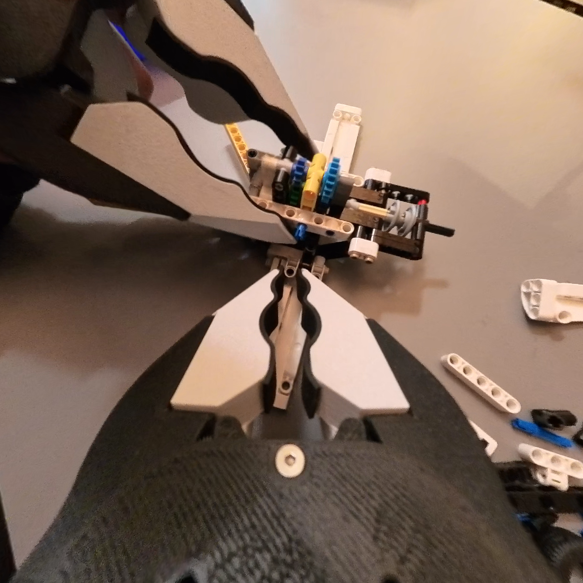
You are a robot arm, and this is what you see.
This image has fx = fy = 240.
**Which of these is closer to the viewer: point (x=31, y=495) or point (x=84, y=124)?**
point (x=84, y=124)

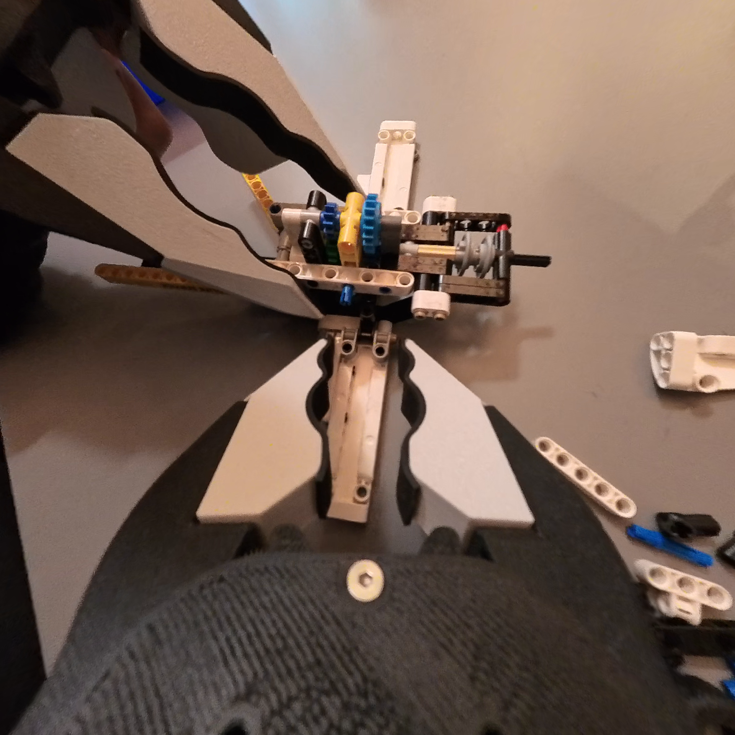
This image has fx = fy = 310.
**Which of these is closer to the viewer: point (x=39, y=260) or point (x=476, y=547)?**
point (x=476, y=547)

